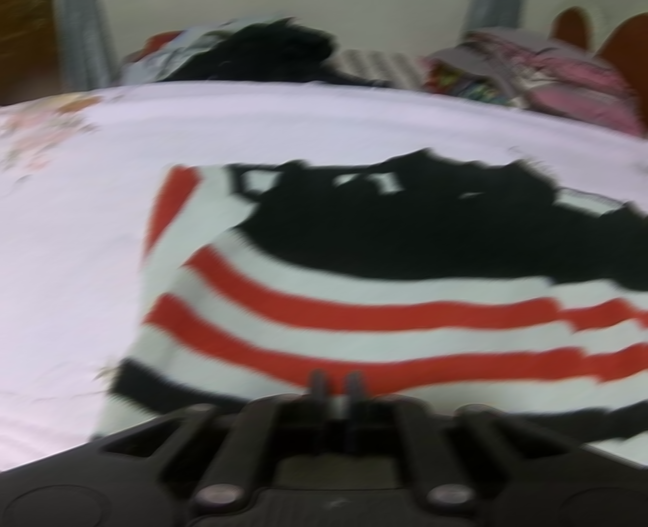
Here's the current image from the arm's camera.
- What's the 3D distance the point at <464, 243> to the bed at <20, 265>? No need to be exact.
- 304 millimetres.
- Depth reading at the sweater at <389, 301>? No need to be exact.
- 202 millimetres.
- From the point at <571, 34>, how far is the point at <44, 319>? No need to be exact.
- 2023 millimetres.
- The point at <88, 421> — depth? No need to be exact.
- 148 millimetres.
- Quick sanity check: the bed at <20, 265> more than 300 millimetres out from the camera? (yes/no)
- No.
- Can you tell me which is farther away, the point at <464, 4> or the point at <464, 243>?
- The point at <464, 4>.
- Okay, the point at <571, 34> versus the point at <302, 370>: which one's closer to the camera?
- The point at <302, 370>.
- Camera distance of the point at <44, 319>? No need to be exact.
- 184 millimetres.
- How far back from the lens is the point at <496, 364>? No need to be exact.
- 167 millimetres.
